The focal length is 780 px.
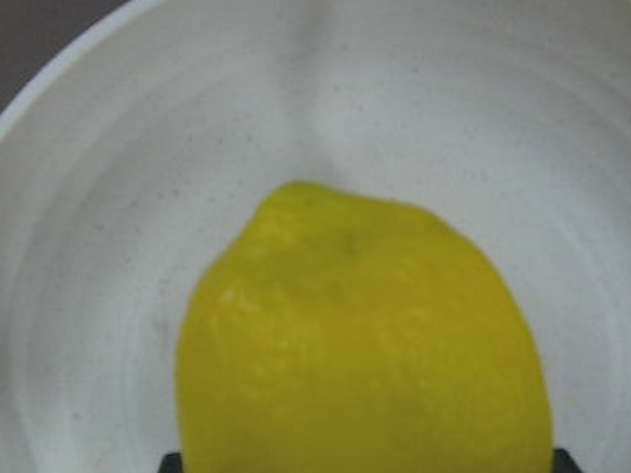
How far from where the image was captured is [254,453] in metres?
0.13

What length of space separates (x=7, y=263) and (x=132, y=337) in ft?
0.10

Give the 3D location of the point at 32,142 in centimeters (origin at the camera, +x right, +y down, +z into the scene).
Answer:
(-5.5, -1.8, 15.2)

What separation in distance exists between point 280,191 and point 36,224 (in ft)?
0.18

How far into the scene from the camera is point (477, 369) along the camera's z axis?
132 millimetres

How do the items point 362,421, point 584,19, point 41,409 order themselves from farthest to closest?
point 41,409
point 584,19
point 362,421

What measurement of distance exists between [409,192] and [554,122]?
3.5cm

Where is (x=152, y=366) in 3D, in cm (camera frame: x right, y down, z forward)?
(-3.7, 3.0, 18.0)

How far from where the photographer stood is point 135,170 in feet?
0.55

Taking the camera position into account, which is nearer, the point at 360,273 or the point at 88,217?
the point at 360,273

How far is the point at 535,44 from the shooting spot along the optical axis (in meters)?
0.16

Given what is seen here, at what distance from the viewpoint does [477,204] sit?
0.582ft

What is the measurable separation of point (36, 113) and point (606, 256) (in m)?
0.13

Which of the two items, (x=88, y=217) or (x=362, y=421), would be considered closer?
(x=362, y=421)

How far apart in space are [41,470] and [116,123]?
0.08 m

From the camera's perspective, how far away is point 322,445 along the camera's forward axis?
5.03 inches

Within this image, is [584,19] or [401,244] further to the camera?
[584,19]

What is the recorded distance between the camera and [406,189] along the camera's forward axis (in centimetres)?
17.6

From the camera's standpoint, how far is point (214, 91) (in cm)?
16.5

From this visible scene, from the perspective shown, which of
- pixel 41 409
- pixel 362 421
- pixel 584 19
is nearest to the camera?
pixel 362 421

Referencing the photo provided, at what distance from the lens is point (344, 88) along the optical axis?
0.17 meters

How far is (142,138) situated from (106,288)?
0.114 feet

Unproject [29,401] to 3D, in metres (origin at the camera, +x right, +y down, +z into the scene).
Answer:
(-0.064, 0.037, 0.176)
